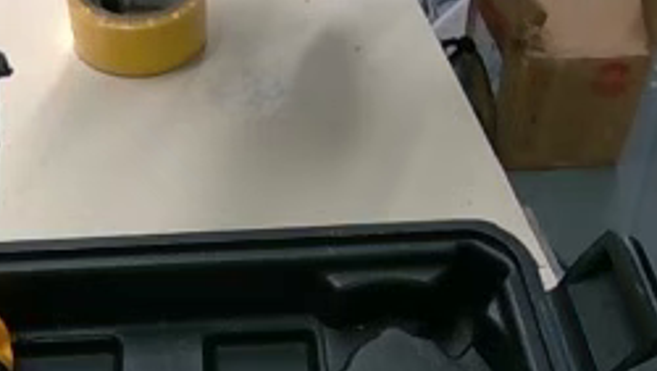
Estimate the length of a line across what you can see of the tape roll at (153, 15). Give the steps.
Physical span: about 4.9 cm
Edge pixels: (69, 15), (206, 15)
Apparent span = 206 - 69 = 137 px
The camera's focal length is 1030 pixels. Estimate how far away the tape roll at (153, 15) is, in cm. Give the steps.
Distance from the camera = focal length * physical span / apparent span = 1030 * 4.9 / 137 = 36.8 cm
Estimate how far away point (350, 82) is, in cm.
37.0
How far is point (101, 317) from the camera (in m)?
0.257
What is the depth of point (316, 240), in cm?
25.5
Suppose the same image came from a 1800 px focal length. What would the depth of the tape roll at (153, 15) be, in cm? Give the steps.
Distance from the camera = focal length * physical span / apparent span = 1800 * 4.9 / 137 = 64.4 cm
